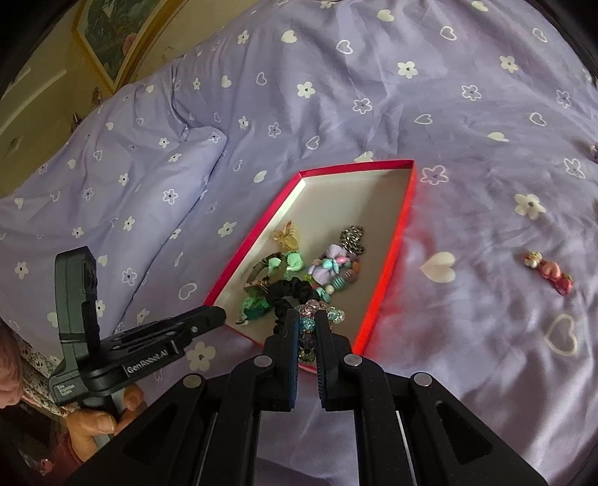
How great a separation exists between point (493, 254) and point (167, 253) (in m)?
0.622

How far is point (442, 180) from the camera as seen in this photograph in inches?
9.97

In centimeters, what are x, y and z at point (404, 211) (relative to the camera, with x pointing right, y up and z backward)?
(10.9, 4.9, -22.9)

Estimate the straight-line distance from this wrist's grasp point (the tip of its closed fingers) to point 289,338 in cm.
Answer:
3.9

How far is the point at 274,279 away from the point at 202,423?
20.7cm

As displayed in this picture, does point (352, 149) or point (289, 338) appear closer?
point (289, 338)

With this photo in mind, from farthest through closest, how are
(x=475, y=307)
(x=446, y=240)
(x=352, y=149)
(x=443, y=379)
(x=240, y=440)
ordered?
(x=352, y=149) → (x=446, y=240) → (x=475, y=307) → (x=443, y=379) → (x=240, y=440)

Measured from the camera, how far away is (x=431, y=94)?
322 mm

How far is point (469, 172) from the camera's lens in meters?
0.231

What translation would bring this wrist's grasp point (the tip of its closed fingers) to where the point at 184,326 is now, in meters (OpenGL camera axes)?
(-0.100, -0.021, -0.037)

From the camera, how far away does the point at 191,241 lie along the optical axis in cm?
47.7

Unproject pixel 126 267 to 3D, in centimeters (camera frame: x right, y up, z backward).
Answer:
(-44.7, -2.8, -45.6)

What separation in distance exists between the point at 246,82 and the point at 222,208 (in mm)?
364

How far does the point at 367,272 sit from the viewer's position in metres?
0.230

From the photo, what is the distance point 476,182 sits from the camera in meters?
0.217

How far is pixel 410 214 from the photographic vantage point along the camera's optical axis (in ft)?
0.816

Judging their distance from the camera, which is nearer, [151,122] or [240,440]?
[240,440]

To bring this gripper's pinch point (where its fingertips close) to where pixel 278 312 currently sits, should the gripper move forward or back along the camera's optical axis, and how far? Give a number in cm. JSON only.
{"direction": "forward", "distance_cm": 10.3}

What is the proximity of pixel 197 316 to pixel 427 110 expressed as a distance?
49.0cm

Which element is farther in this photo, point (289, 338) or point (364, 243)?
point (364, 243)

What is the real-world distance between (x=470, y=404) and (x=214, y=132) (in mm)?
845

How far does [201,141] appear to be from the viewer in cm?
61.5

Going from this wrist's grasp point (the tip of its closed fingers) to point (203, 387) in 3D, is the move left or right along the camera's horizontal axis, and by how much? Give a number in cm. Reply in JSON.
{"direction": "left", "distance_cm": 3.3}

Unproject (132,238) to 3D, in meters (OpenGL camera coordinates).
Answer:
(-0.444, 0.046, -0.476)

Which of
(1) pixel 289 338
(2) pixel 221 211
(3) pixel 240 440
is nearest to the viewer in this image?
(3) pixel 240 440

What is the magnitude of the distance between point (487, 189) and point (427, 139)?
0.150 meters

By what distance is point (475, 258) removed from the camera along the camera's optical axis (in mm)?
172
